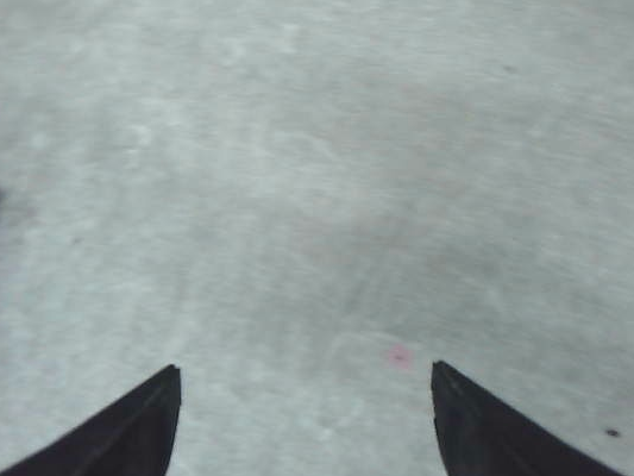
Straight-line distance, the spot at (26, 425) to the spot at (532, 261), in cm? 23.2 cm.
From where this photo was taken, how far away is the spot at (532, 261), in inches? 9.4 in.
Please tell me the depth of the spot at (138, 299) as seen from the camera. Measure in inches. 9.5 in.
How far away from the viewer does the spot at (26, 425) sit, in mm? 231 mm.
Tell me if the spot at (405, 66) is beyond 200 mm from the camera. Yes.
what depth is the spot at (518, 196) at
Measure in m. 0.245 m.
